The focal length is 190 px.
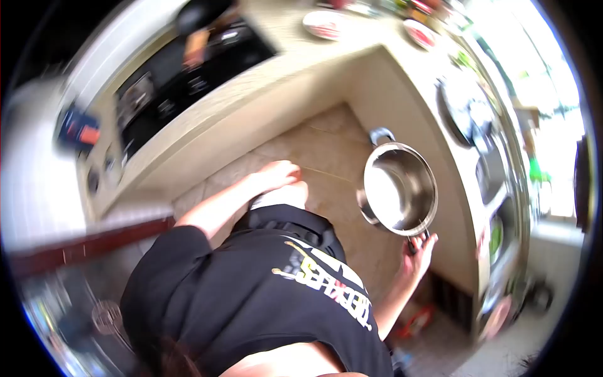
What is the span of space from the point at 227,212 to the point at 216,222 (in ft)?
0.103

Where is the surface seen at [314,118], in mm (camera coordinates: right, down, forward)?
(136, -455, 1279)

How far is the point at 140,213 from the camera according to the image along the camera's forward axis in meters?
0.957

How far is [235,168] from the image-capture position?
4.631 ft

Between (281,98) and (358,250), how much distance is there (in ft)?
3.584

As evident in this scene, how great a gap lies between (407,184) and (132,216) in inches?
54.07

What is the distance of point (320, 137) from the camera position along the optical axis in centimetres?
134.8

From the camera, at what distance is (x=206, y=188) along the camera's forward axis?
1.434 meters

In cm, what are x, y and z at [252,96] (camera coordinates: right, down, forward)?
(-14.2, -29.9, 60.2)

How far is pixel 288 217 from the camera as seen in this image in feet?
1.399

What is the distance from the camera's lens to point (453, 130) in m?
0.531

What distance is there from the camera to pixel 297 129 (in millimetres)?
1330

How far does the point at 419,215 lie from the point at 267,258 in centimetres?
42.3

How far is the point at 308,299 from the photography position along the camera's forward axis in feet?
0.643

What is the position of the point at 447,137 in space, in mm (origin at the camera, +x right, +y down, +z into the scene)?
(569, -175, 543)

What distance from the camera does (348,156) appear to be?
1395 millimetres
